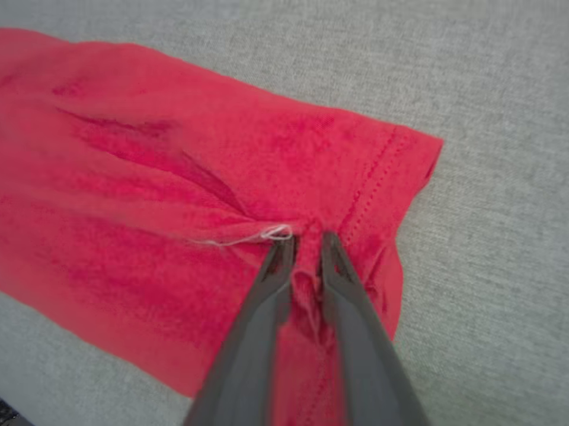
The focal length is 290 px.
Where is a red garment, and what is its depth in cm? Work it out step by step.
Location: (108, 155)
Endpoints: (101, 347), (188, 64)
Size in the image = √((188 - 101)² + (347 - 64)²) = 296 px
Actual size ≈ 13.8 cm
Distance = focal length · actual size / size in the image = 290 · 13.8 / 296 = 13.5 cm
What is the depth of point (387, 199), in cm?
10.9
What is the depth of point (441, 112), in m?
0.115
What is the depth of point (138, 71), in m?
0.140
